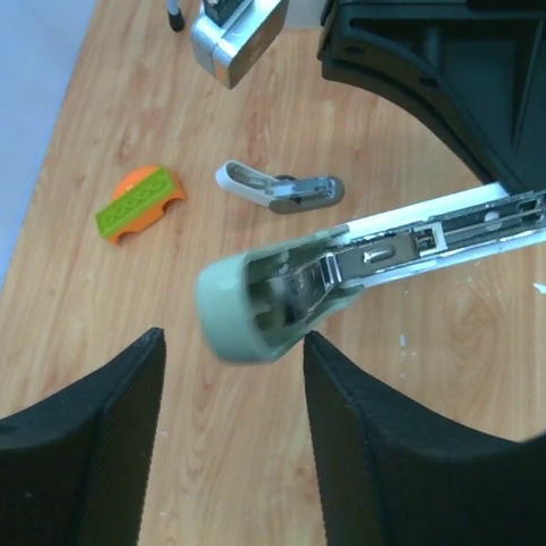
**Nearest to the fingers out of the orange-and-green block and the stapler at x=482, y=63?**
The stapler

